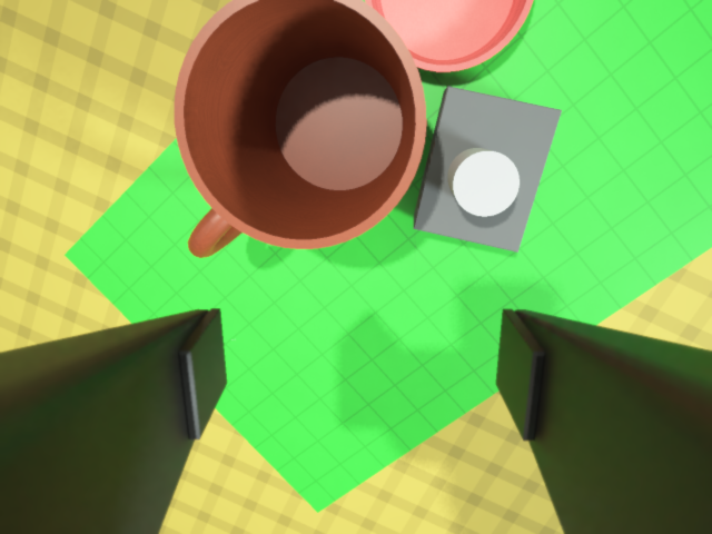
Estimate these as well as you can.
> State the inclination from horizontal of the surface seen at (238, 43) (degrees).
87
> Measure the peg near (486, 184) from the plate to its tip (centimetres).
3.3
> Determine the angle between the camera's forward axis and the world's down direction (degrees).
17
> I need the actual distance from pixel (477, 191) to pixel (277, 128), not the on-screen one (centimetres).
11.3
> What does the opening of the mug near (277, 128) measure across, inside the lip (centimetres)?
7.6
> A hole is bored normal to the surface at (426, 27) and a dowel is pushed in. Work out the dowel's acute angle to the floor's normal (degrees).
0
